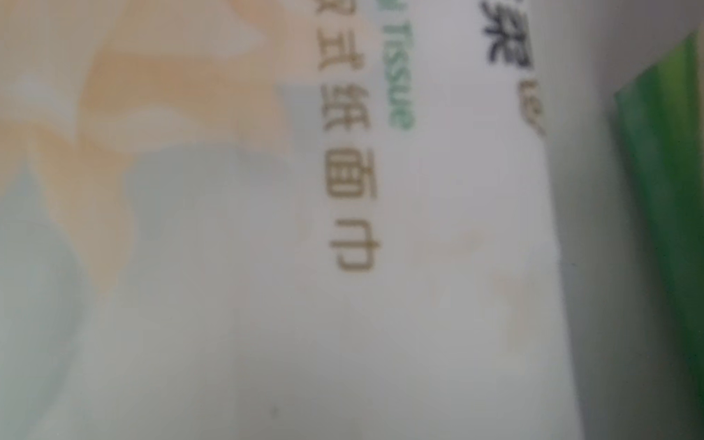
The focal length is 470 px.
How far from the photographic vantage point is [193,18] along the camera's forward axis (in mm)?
60

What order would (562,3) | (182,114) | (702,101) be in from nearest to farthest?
1. (182,114)
2. (702,101)
3. (562,3)

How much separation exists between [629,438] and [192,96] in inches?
5.10

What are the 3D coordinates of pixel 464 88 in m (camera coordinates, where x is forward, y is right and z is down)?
(0.067, 0.014, -0.016)

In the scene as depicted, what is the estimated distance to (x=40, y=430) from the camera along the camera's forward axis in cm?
4.8

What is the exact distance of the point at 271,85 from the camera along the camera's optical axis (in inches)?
2.39

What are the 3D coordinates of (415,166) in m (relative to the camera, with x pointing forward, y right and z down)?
(0.064, 0.007, -0.006)

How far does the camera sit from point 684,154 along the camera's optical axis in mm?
133

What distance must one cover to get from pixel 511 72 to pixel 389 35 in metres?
0.017

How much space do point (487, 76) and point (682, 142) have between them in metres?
0.087

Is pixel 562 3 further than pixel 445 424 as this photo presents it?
Yes

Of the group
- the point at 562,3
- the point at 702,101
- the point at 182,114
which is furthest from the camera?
the point at 562,3

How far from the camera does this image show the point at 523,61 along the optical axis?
7.0cm

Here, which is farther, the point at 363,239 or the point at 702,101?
the point at 702,101

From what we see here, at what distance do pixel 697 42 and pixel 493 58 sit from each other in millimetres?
85

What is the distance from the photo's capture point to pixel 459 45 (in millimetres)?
68

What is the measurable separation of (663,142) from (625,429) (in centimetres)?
6.7

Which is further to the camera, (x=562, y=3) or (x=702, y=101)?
(x=562, y=3)

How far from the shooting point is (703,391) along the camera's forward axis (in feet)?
0.434

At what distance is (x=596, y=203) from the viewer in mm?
150

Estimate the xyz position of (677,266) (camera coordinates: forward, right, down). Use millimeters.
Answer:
(136, 76, 10)

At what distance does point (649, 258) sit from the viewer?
148 millimetres
